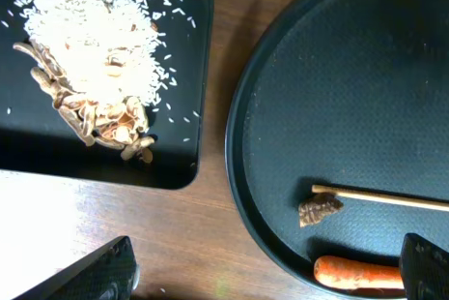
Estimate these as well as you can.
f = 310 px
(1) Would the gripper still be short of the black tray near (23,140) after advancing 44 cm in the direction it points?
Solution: no
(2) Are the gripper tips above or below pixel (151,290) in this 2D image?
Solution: above
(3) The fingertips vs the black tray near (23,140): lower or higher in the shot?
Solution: lower
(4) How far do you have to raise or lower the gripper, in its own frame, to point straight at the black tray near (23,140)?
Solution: 6.3 cm down
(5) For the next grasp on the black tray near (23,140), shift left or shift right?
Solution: left
